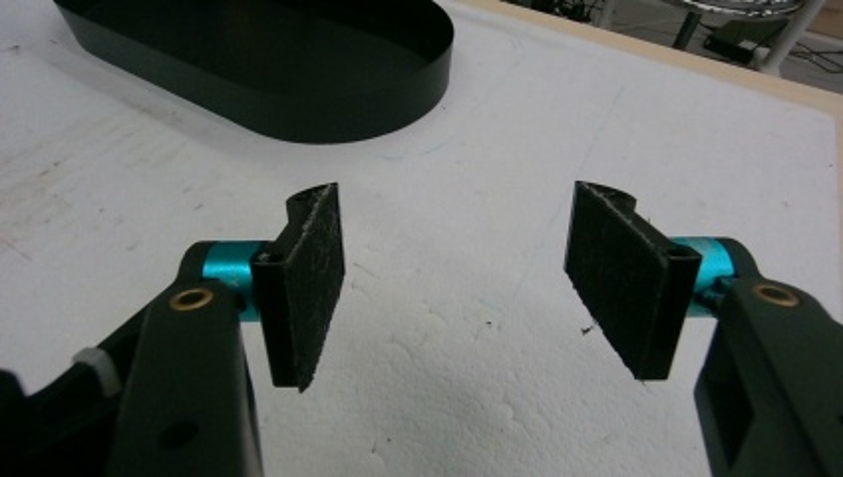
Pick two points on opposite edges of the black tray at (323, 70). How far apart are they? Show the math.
Physical size ≈ 19.8 cm
Opposite edges: (132, 71), (448, 71)
Size in pixels = 448 - 132 = 316 px
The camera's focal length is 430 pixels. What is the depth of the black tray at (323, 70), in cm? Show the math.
Depth = focal length × physical size / size in pixels = 430 × 19.8 / 316 = 26.9 cm
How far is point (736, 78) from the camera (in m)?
0.310
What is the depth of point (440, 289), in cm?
18.0
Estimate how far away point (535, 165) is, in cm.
23.2
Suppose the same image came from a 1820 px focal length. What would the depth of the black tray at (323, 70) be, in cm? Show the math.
Depth = focal length × physical size / size in pixels = 1820 × 19.8 / 316 = 114.0 cm
